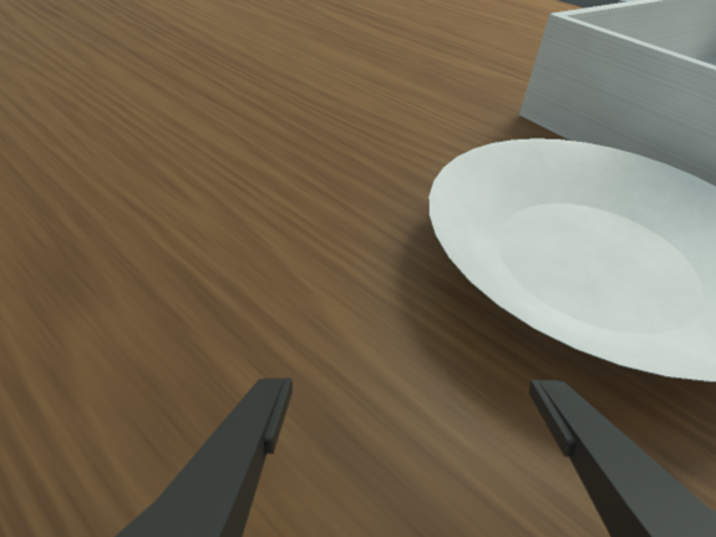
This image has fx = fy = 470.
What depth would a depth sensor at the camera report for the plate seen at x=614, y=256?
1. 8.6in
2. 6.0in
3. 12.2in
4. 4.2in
1
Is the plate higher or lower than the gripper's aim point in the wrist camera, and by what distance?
0.3in up
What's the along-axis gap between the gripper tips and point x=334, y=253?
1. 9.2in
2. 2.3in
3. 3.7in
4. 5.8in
3
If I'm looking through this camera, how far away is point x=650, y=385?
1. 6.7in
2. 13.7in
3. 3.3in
1
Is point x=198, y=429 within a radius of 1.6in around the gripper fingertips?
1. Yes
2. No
2
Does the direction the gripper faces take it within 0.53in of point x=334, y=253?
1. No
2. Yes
1
